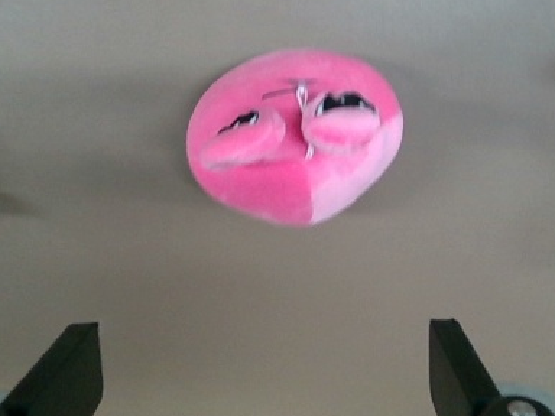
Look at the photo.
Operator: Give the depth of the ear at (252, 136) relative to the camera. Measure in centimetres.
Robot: Approximately 37.5 centimeters.
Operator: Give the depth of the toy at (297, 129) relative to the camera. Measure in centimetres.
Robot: Approximately 40.9 centimeters.
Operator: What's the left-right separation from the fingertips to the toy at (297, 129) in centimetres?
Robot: Right by 0.9 centimeters.
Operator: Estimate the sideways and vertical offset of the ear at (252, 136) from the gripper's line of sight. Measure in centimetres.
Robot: Left by 2.1 centimeters / up by 2.9 centimeters.
